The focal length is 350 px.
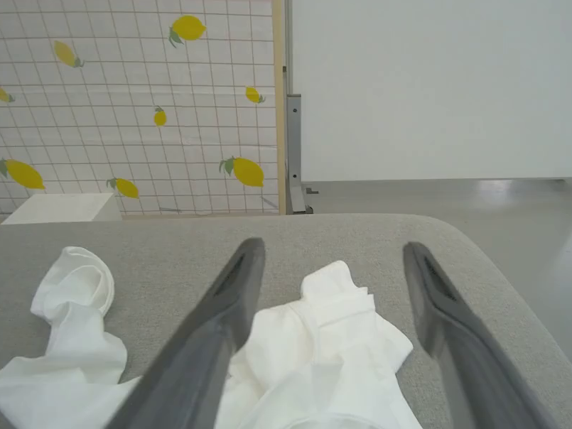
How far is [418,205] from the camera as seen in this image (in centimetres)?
120.7

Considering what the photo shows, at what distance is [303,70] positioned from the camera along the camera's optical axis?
100.0 cm

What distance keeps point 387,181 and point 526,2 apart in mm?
683

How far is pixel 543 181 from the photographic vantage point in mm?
1323

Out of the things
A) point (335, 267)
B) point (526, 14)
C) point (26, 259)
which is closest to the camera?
point (335, 267)

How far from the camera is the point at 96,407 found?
251 mm

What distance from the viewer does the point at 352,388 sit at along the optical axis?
246 millimetres

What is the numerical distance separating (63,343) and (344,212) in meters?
0.997

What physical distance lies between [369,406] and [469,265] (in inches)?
10.54

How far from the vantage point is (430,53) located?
38.25 inches

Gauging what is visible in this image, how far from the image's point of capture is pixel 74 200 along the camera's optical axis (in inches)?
39.39

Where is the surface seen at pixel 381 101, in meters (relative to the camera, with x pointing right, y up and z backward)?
(0.293, 0.344, -1.047)

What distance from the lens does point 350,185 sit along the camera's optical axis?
1311 millimetres

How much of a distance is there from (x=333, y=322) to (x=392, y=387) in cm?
6.8

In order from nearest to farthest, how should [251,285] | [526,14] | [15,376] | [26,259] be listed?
[251,285] → [15,376] → [26,259] → [526,14]

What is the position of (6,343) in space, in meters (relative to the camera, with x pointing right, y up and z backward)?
(-0.248, -0.115, -0.323)

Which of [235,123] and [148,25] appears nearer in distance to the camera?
[148,25]

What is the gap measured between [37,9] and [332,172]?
0.853m

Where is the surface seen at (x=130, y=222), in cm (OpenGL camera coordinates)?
(-21.4, -1.2, -50.1)

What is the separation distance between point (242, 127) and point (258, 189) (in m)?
0.185

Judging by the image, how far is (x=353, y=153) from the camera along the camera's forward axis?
3.738ft

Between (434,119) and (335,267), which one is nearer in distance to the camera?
(335,267)
